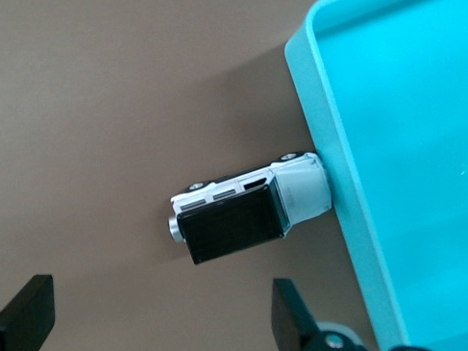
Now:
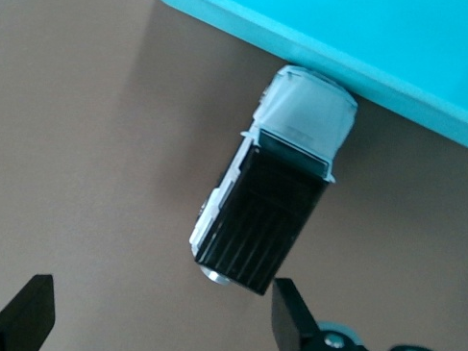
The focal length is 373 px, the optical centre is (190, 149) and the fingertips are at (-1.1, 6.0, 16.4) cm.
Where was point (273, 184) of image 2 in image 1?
[256, 212]
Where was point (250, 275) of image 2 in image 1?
[199, 248]
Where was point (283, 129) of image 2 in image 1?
[285, 187]
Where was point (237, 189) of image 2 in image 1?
[235, 198]
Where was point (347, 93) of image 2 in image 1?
[330, 197]
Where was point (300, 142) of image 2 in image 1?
[286, 202]
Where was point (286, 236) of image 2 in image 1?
[238, 244]
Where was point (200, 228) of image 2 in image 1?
[187, 197]
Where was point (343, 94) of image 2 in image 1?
[328, 196]
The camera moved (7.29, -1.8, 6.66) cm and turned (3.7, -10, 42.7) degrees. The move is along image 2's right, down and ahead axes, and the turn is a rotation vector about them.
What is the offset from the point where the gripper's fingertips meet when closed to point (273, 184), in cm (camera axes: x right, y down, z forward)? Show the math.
Match in image 1: (256, 212)
Lens distortion: small
Corrected for the turn = (256, 212) rotated by (-3.7, 10, -42.7) degrees = (357, 149)
Shift in x = 357 - 273 = 84 px
Pixels from centre = 357 - 190 = 167 px
Depth = (focal length × move right - pixels from centre × move ahead) / shift = (373 × 7.29 - 167 × 6.66) / 84 = (2719.17 - 1112.22) / 84 = 1606.95 / 84 = 19.1 cm
Right of the camera = (x - centre x) × depth / focal length = (273 - 190) × 19.1 / 373 = 4.3 cm
Down from the camera = (y - centre y) × depth / focal length = (184 - 149) × 19.1 / 373 = 1.8 cm
Offset = (right, down, depth) - fingertips = (4.3, 1.8, 19.1) - (-1.1, 6.0, 16.4) = (5.4, -4.2, 2.7) cm
Would the fingertips close on that exact spot? no
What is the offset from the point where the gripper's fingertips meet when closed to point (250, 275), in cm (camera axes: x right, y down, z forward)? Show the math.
Match in image 1: (199, 248)
Lens distortion: small
Corrected for the turn = (199, 248) rotated by (-3.7, 10, -42.7) degrees = (338, 218)
Shift in x = 338 - 250 = 88 px
Pixels from centre = 338 - 190 = 148 px
Depth = (focal length × move right - pixels from centre × move ahead) / shift = (373 × 7.29 - 148 × 6.66) / 88 = (2719.17 - 985.68) / 88 = 1733.49 / 88 = 19.7 cm
Right of the camera = (x - centre x) × depth / focal length = (250 - 190) × 19.7 / 373 = 3.2 cm
Down from the camera = (y - centre y) × depth / focal length = (275 - 149) × 19.7 / 373 = 6.7 cm
Offset = (right, down, depth) - fingertips = (3.2, 6.7, 19.7) - (-1.1, 6.0, 16.4) = (4.3, 0.7, 3.3) cm
Would the fingertips close on that exact spot? no
